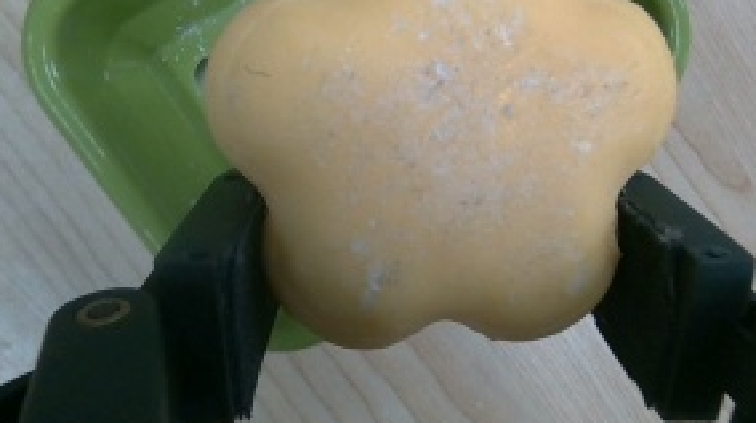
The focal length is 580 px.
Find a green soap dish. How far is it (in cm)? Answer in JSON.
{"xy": [131, 9], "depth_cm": 11.6}
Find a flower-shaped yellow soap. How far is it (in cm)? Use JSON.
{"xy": [440, 89], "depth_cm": 6.7}
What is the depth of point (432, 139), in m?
0.068
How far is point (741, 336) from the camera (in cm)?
7.0
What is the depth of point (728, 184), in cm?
17.4
